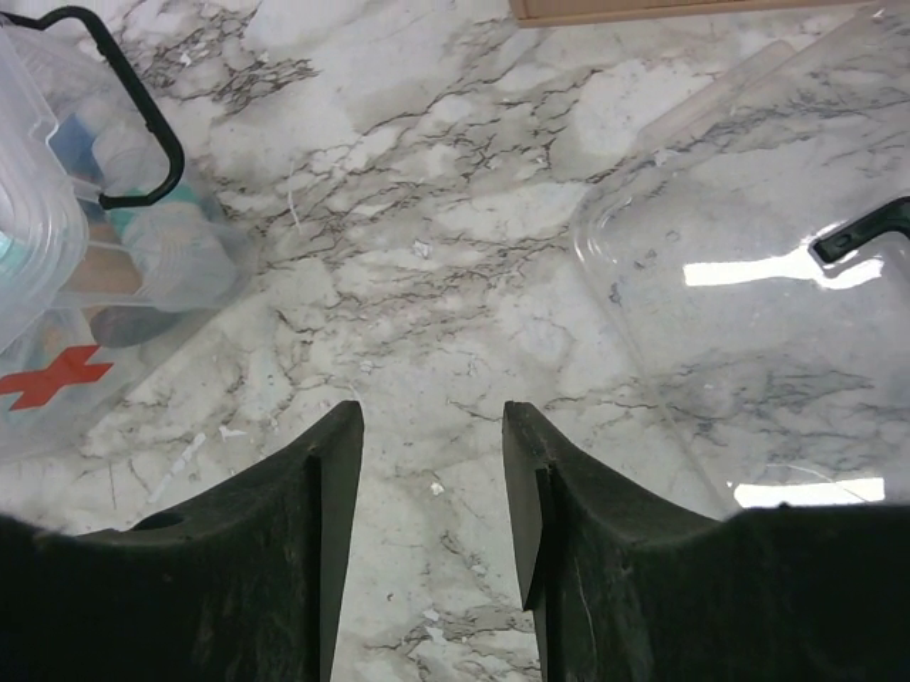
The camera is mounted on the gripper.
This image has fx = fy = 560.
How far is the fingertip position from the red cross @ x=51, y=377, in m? 0.242 meters
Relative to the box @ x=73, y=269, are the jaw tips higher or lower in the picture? lower
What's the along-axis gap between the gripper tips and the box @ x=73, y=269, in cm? 7.6 centimeters
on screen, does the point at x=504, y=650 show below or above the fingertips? below
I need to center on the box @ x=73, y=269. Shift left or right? left
